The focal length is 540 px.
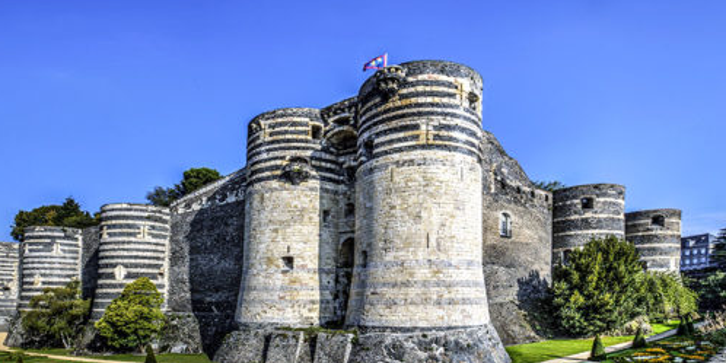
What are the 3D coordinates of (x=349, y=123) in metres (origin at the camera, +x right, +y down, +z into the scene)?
(-0.73, -2.99, 27.71)

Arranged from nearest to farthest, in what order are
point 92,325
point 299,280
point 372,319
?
point 372,319
point 299,280
point 92,325

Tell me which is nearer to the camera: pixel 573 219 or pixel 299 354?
pixel 299 354

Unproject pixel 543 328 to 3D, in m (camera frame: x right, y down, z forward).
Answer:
(9.87, 8.10, 29.93)

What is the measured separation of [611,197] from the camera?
123 ft

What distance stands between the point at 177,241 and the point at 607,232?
96.1 ft

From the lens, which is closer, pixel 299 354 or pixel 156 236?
pixel 299 354

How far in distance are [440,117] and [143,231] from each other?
23.6 m

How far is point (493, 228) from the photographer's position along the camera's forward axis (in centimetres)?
3049

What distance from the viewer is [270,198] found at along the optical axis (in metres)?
26.9

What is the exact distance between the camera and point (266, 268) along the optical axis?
26.2 m

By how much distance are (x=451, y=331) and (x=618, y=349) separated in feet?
29.7

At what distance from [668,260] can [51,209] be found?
219 ft

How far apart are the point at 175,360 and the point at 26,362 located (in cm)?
832

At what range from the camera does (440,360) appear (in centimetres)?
2032

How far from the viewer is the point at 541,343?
28072mm

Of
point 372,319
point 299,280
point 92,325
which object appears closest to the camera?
point 372,319

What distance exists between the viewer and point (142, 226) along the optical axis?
1430 inches

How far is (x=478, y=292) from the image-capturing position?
22.7 meters

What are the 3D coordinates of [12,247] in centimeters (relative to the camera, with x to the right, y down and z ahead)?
(-3198, 598, 4747)

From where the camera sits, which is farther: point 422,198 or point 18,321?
point 18,321

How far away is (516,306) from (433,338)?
430 inches

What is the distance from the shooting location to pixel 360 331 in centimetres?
2213
